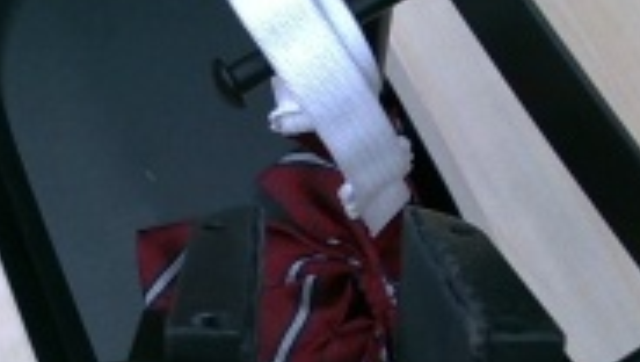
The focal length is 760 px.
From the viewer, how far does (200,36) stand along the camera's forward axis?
1.033 feet

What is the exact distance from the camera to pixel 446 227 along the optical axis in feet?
0.316

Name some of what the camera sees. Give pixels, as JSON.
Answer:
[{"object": "bow tie", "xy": [328, 353]}]

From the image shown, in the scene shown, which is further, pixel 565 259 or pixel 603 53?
pixel 603 53

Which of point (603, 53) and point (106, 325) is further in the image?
point (603, 53)

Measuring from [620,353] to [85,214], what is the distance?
0.210 m

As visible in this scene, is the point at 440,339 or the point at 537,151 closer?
the point at 440,339

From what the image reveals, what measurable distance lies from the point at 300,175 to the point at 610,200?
170 mm

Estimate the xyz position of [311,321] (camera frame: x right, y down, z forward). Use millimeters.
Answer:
(-4, 52, 279)

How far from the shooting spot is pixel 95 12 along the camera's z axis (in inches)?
12.55

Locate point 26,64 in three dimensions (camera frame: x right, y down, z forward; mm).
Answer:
(-125, -49, 313)

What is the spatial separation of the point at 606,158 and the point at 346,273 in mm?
164

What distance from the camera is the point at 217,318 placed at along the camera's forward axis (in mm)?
73

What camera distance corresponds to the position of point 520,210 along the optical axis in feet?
0.980

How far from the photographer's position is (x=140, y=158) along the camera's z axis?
30.2 cm

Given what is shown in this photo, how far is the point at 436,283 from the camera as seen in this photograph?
87 millimetres

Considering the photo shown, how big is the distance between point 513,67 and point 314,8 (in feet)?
0.109

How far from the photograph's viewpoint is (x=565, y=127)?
118 millimetres
